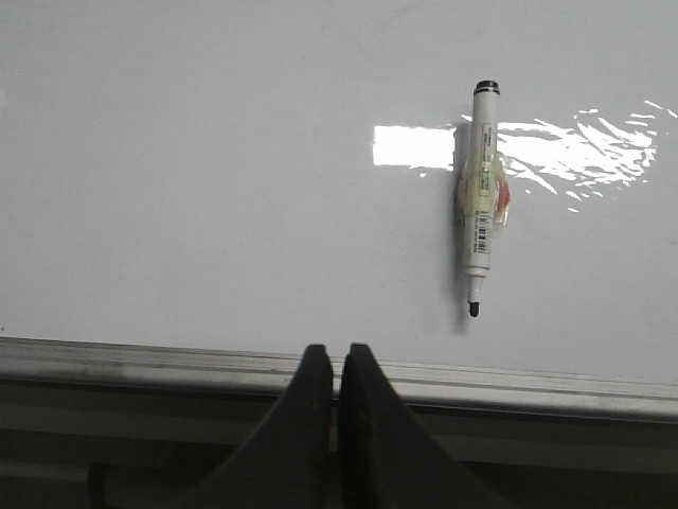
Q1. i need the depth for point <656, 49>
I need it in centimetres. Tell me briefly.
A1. From the viewpoint of this photo, point <656, 49> is 35.3 cm away.

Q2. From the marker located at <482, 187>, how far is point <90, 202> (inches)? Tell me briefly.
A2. A straight line from the marker located at <482, 187> to point <90, 202> would be 8.9 in long.

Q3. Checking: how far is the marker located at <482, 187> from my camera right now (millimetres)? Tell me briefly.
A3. The marker located at <482, 187> sits 293 mm from the camera.

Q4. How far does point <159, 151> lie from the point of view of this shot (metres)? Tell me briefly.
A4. The distance from the camera to point <159, 151> is 0.319 m.

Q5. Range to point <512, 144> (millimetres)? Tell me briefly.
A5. Point <512, 144> lies at roughly 329 mm from the camera.

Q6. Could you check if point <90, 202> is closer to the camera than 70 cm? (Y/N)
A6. Y

